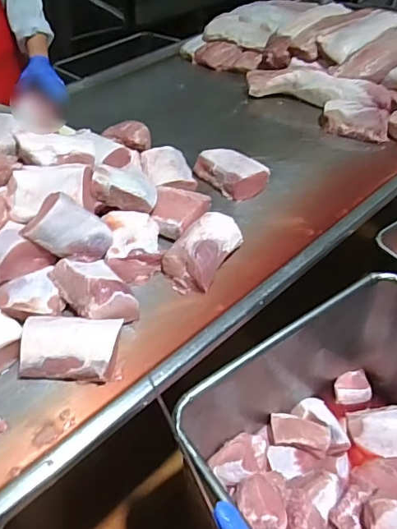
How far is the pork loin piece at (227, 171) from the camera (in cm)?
125.9
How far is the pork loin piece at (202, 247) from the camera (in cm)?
102.4
